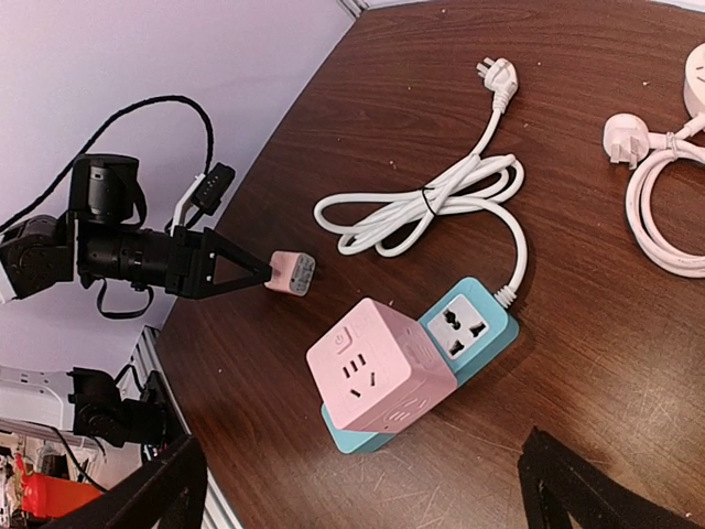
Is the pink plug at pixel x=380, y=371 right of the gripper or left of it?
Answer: The answer is right.
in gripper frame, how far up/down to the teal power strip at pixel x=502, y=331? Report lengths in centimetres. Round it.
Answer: Move 4 centimetres down.
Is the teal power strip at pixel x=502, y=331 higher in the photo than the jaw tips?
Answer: Yes.
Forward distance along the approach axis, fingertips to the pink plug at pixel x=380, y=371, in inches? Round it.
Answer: 4 inches in the pointing direction.
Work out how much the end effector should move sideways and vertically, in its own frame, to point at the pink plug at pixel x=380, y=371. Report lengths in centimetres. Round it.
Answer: It's 1 centimetre right and 4 centimetres down.
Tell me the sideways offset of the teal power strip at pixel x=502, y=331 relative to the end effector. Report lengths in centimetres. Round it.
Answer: My estimate is 9 centimetres right.
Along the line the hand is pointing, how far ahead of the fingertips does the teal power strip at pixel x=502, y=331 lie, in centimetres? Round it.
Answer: Roughly 12 centimetres.
